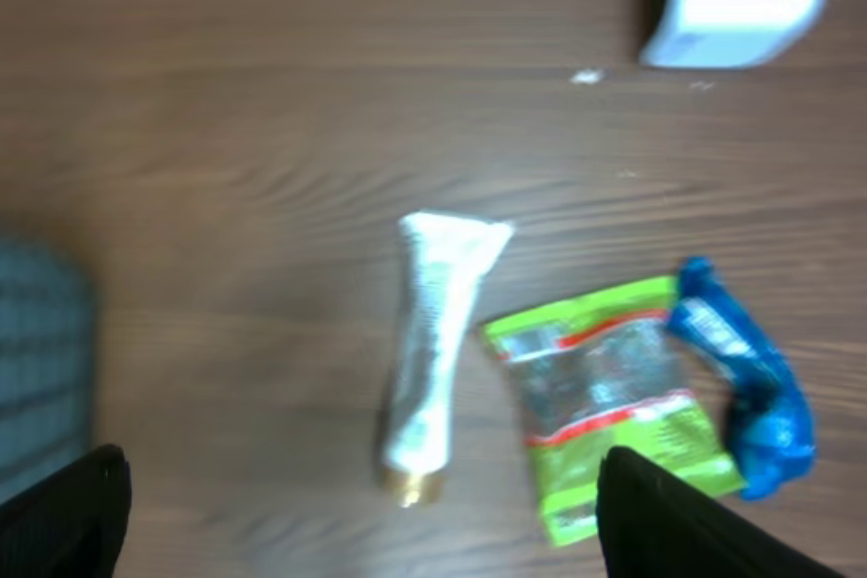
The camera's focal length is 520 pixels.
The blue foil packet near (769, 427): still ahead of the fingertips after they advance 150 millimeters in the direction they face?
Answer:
yes
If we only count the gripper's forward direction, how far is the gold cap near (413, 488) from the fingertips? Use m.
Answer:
Around 0.212 meters forward.
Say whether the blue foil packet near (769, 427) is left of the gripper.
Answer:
no
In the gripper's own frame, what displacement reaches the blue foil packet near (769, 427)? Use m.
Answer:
The gripper should go 0.291 meters right, 0.174 meters down and 0.214 meters forward.
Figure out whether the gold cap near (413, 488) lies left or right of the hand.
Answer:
From what I can see, right.
